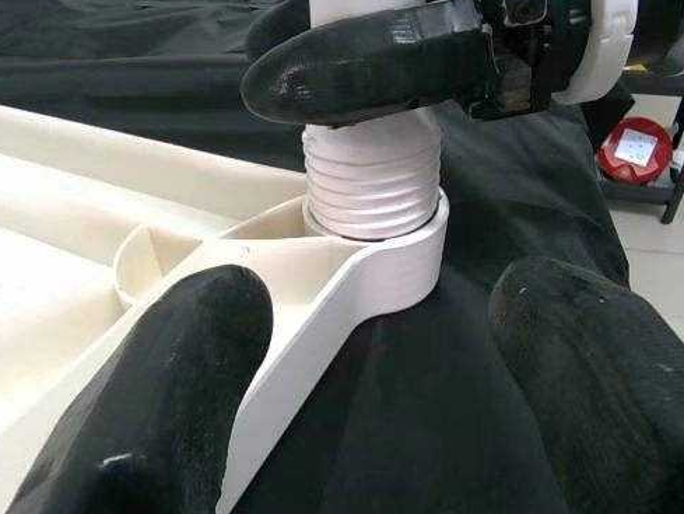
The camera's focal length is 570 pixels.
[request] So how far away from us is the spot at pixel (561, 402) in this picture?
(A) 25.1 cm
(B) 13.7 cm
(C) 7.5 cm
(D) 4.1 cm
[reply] C
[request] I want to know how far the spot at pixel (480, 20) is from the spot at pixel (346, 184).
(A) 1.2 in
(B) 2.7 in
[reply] B
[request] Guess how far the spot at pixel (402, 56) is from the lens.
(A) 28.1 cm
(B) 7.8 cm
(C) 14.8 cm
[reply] C
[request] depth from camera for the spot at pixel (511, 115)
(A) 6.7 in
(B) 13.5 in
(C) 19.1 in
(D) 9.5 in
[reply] A
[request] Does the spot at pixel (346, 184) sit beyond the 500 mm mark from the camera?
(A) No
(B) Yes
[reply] A
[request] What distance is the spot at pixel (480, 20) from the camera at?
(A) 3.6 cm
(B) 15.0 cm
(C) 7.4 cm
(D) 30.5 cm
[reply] B
